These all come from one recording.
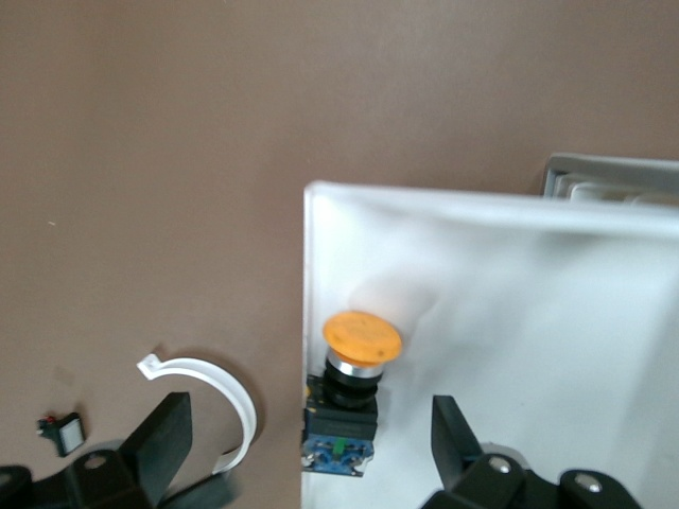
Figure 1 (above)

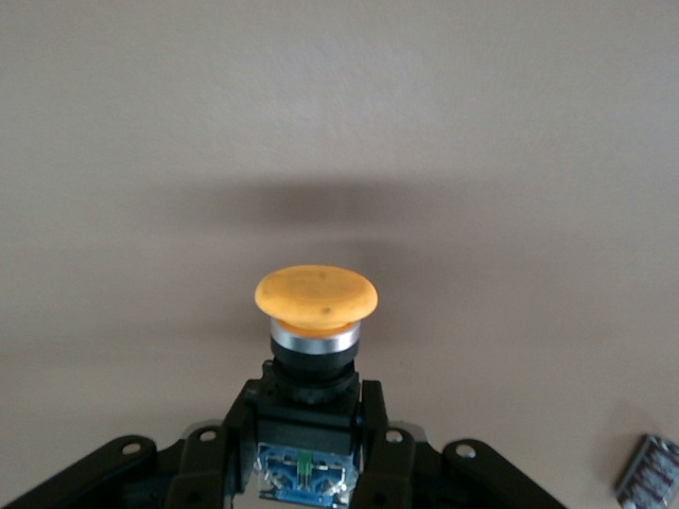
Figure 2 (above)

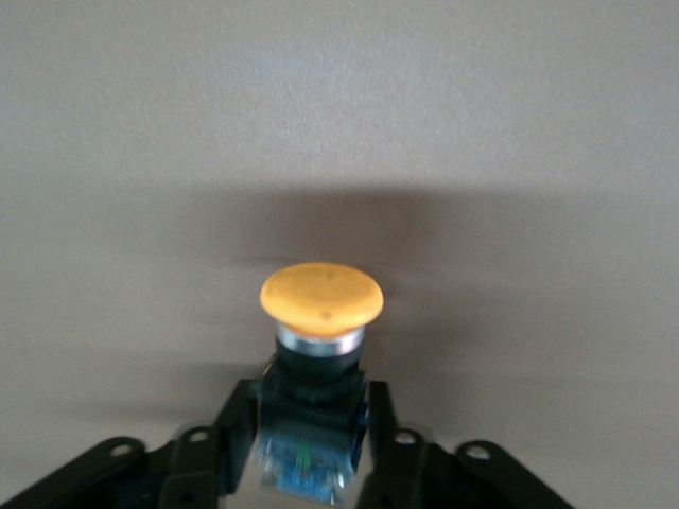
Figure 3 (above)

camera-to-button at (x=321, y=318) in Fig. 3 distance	0.12 m
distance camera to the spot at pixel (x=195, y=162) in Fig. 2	0.27 m
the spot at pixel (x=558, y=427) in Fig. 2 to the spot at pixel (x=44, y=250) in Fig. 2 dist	0.41 m
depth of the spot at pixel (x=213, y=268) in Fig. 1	0.47 m
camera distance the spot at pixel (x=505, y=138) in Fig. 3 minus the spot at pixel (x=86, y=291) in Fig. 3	-0.02 m
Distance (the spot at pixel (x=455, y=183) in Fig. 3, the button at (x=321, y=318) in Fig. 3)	0.07 m
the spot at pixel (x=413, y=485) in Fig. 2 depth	0.10 m
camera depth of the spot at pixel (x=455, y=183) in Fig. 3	0.15 m
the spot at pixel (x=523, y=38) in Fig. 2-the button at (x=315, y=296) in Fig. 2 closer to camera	the button at (x=315, y=296) in Fig. 2
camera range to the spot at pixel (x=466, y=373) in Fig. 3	0.17 m
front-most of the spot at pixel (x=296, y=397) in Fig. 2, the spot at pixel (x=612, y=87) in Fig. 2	the spot at pixel (x=296, y=397) in Fig. 2
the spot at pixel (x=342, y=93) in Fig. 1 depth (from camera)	0.39 m
